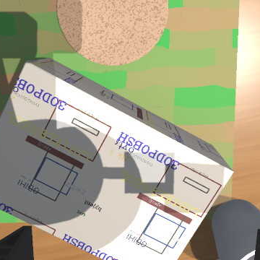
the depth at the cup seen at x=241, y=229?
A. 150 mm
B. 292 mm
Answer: B.
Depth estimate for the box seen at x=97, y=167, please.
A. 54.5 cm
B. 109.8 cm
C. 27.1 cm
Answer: C.
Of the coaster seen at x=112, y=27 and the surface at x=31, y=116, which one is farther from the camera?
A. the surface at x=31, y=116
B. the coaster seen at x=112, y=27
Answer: B.
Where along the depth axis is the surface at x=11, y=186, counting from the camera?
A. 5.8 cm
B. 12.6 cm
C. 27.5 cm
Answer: C.
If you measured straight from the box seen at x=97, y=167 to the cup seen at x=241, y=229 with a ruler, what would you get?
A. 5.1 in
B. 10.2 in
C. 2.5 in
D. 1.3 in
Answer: A.
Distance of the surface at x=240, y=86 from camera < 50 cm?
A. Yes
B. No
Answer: A.
